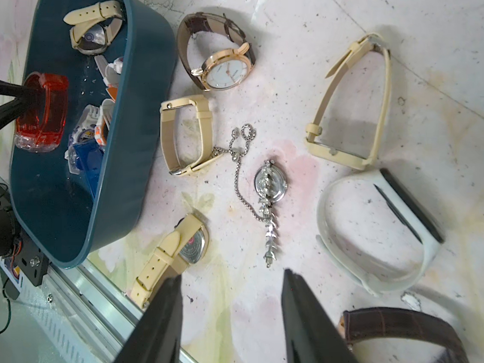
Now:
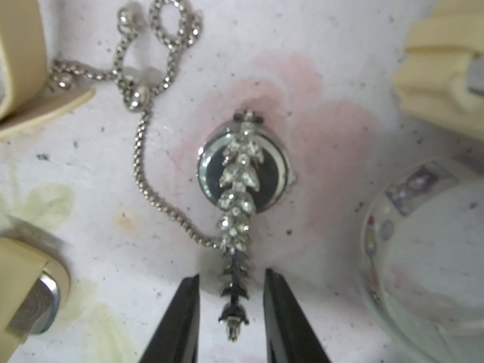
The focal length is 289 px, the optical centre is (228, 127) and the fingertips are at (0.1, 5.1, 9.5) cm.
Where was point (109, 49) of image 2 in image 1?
[228, 142]
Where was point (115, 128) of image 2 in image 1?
[229, 170]
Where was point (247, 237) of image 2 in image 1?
[273, 215]
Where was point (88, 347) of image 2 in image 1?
[211, 283]
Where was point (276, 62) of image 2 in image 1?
[279, 143]
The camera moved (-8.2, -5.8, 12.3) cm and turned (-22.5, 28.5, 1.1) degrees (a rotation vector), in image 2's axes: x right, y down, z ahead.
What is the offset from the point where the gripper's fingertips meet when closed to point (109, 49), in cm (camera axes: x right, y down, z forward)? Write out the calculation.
Match in image 1: (228, 142)
Lens distortion: small
Corrected for the turn = (228, 142) rotated by (22.5, -28.5, -1.1) degrees = (63, 17)
Disparity in x = 63 - 109 = -46 px
Pixels from centre = 63 - 228 = -165 px
Depth = (focal length × move right - pixels from centre × move ahead) / disparity = (289 × (-8.2) - (-165) × 12.3) / (-46) = (-2369.8 - (-2029.5)) / (-46) = -340.3 / (-46) = 7.4 cm
Right of the camera = (x - centre x) × depth / focal length = (109 - 228) × 7.4 / 289 = -3.0 cm
Down from the camera = (y - centre y) × depth / focal length = (49 - 127) × 7.4 / 289 = -2.0 cm
Offset = (right, down, depth) - fingertips = (-3.0, -2.0, 7.4) - (0.1, 5.1, 9.5) = (-3.1, -7.1, -2.1) cm
Between the fingers? no
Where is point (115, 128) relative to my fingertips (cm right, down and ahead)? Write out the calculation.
Match in image 1: (229, 170)
Lens distortion: small, but non-square pixels can throw off triangulation
Estimated depth ≈ 8.6 cm
Right of the camera = (x - centre x) × depth / focal length = (115 - 228) × 8.6 / 289 = -3.4 cm
Down from the camera = (y - centre y) × depth / focal length = (128 - 127) × 8.6 / 289 = 0.0 cm
Offset = (right, down, depth) - fingertips = (-3.4, 0.0, 8.6) - (0.1, 5.1, 9.5) = (-3.5, -5.1, -0.9) cm
Between the fingers? no
